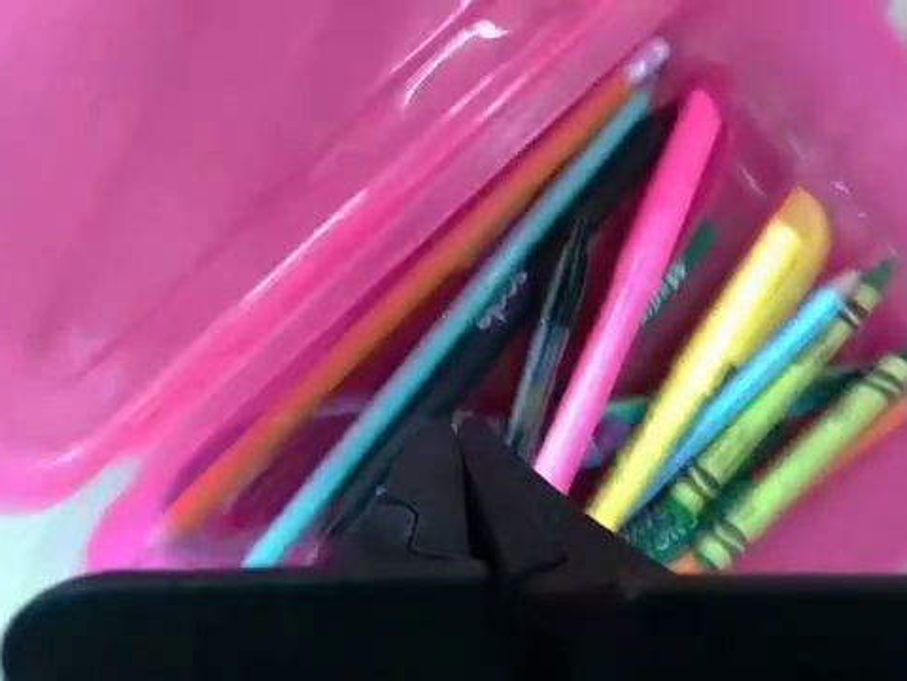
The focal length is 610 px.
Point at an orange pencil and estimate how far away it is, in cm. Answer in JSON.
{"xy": [456, 252], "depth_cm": 15.2}
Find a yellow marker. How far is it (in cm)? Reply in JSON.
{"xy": [785, 261], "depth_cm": 15.5}
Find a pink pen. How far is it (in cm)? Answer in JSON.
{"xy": [654, 235], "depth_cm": 14.7}
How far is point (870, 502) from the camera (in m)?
0.18
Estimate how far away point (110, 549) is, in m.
0.16
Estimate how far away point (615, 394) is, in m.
0.17
